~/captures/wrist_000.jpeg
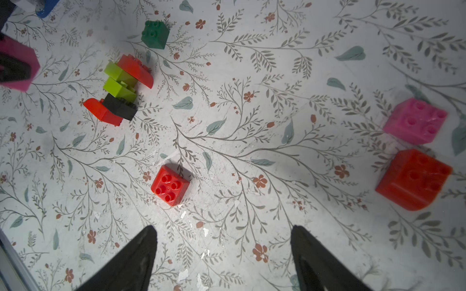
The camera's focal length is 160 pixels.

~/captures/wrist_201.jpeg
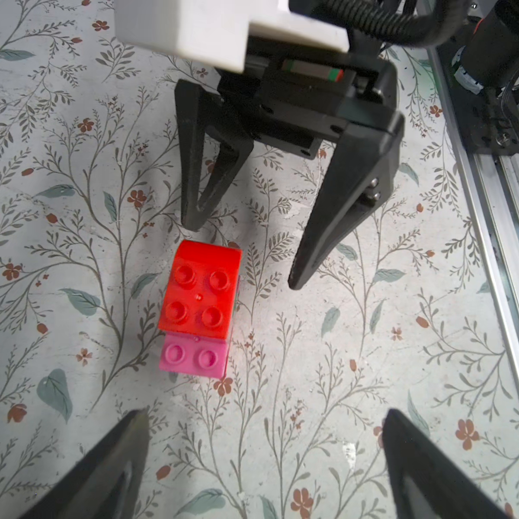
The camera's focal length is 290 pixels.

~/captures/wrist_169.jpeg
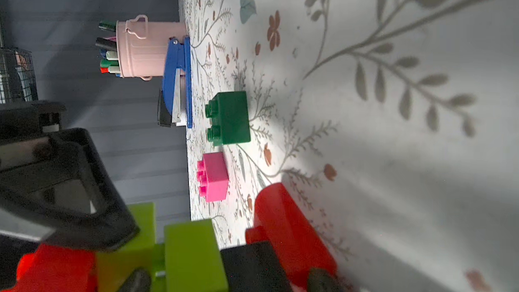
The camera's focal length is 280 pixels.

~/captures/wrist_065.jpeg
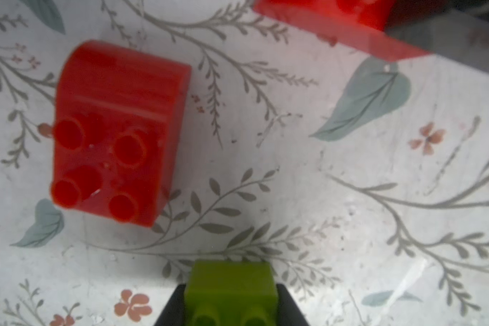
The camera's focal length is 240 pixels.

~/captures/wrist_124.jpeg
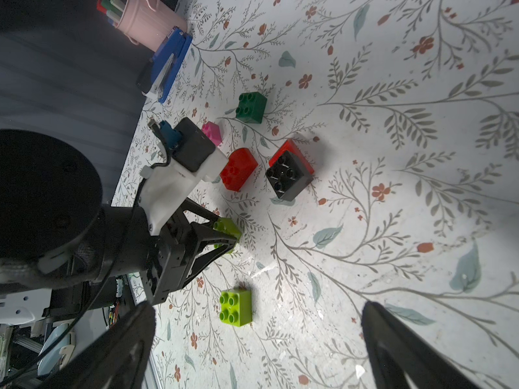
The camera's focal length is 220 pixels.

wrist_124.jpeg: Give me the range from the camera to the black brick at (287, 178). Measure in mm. 199
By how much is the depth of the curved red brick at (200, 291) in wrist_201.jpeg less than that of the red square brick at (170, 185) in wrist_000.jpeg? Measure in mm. 55
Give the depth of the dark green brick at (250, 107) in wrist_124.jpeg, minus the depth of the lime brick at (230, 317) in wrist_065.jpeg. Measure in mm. 198
